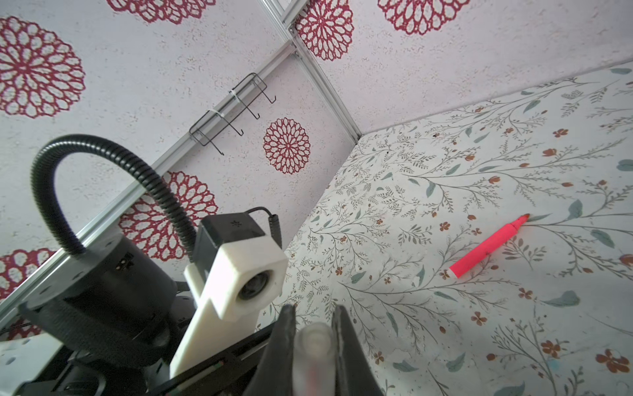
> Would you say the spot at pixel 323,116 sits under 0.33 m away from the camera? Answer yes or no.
no
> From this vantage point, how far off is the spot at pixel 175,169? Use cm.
55.4 cm
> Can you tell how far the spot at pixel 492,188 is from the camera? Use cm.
34.8 cm
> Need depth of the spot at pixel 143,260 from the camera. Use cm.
16.8 cm
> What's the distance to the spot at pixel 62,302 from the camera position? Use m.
0.127 m
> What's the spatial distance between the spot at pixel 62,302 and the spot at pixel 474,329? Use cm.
36.2 cm
